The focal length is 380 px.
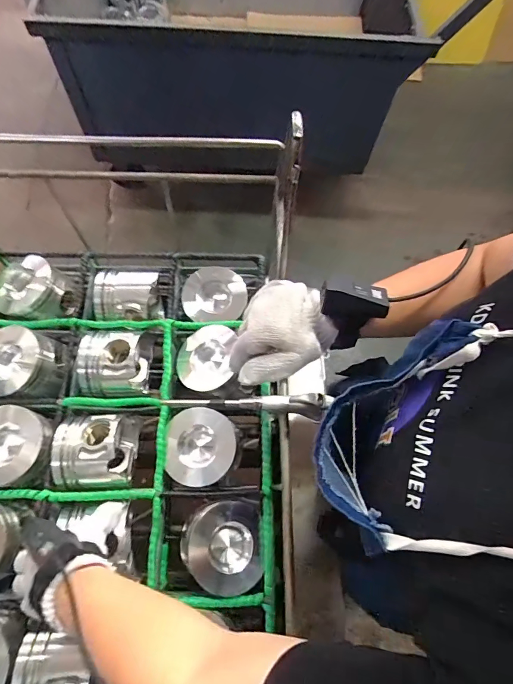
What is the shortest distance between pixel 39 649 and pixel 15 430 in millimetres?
278

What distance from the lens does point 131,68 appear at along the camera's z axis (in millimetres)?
1157

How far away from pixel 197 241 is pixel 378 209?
85.2 cm

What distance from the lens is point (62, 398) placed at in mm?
572

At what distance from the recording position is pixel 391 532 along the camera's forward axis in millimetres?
244

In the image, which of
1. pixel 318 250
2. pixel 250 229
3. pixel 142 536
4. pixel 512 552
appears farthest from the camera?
pixel 318 250

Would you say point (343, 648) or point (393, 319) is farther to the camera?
point (343, 648)

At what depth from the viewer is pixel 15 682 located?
1.485 feet

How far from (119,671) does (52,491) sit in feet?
0.986

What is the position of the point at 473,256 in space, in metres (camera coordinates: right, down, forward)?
(0.238, -0.094, 0.419)

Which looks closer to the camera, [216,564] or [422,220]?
[216,564]

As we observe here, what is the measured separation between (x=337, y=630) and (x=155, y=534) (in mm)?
280

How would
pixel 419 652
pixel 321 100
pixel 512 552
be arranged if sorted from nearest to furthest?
1. pixel 512 552
2. pixel 419 652
3. pixel 321 100

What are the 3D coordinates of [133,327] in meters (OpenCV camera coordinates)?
(-0.202, -0.024, 0.629)

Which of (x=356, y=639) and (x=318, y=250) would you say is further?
(x=318, y=250)

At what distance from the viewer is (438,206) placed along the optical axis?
6.017 feet

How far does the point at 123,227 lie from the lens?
1.611 meters

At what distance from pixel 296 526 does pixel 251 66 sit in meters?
1.180

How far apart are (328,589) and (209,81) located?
4.348ft

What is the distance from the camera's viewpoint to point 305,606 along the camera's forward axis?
1.757ft

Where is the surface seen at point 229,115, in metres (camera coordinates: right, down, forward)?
(-0.093, -0.777, 1.312)

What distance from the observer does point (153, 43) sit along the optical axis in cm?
107.3

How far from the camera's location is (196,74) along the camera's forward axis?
1146mm
